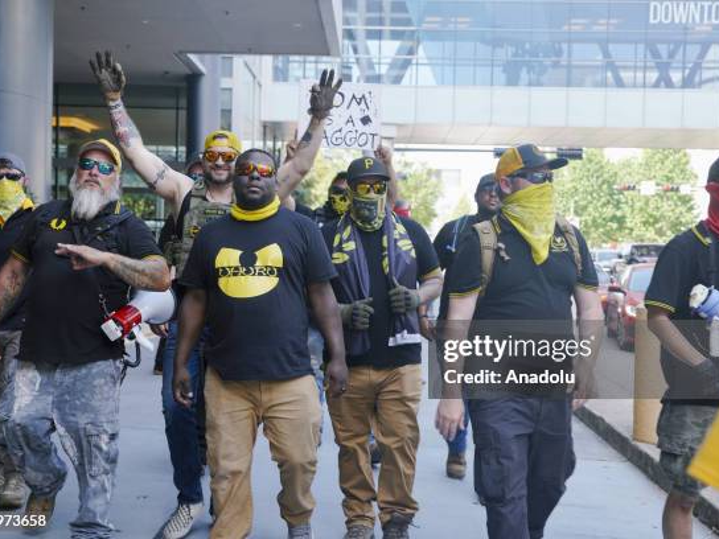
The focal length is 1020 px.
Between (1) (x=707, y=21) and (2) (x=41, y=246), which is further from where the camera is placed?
(1) (x=707, y=21)

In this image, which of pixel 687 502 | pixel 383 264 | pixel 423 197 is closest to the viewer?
pixel 687 502

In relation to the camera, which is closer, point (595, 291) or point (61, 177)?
point (595, 291)

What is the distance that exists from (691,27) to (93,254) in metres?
49.0

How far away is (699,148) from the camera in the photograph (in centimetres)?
4784

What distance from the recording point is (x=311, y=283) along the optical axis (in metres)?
5.05

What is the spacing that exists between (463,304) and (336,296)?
1157mm

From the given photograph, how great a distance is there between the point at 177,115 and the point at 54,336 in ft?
76.2

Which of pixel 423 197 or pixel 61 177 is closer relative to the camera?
pixel 61 177

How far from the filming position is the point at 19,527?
19.2ft

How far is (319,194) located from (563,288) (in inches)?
1816

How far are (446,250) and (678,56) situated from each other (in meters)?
44.1

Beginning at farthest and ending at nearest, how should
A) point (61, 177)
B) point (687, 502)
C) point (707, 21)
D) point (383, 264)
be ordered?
point (707, 21) > point (61, 177) > point (383, 264) > point (687, 502)

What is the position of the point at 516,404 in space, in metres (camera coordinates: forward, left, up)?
(4.82, -0.74, -0.64)

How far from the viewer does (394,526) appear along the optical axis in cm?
572

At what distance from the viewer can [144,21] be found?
18985mm

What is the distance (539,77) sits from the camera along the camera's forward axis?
46.7m

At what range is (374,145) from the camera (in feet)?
29.5

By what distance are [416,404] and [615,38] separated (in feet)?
152

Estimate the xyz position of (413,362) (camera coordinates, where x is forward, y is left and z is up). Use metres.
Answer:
(5.84, -0.31, -0.53)

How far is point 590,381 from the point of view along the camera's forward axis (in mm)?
5118

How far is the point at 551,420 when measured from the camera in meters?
4.91

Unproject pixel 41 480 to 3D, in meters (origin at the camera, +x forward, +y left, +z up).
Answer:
(5.28, 1.65, -1.09)
